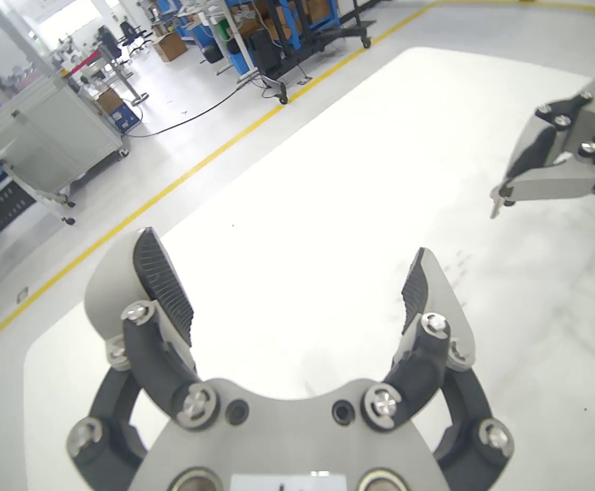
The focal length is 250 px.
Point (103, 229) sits 198.8cm from the camera.
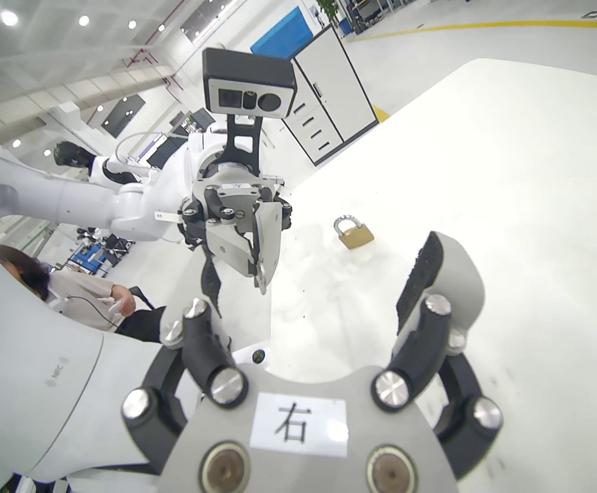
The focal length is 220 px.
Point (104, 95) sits 431.6cm from the camera.
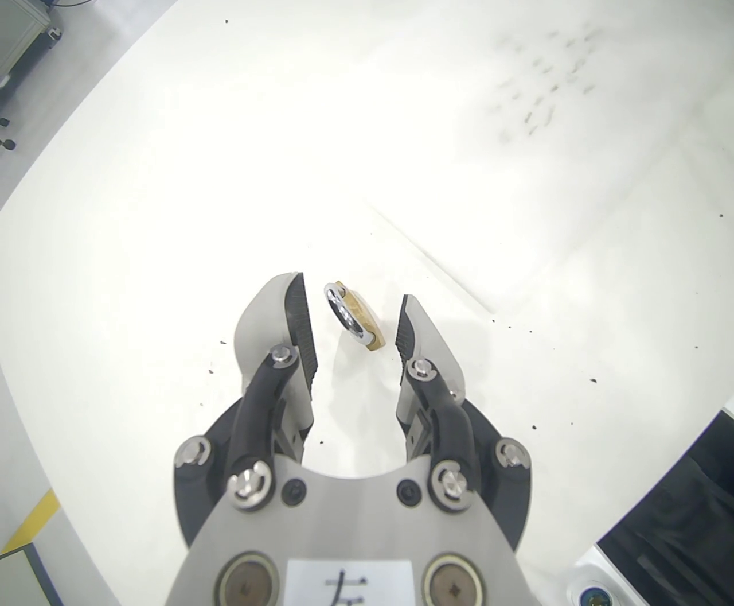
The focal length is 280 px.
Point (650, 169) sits 16.1cm from the camera.
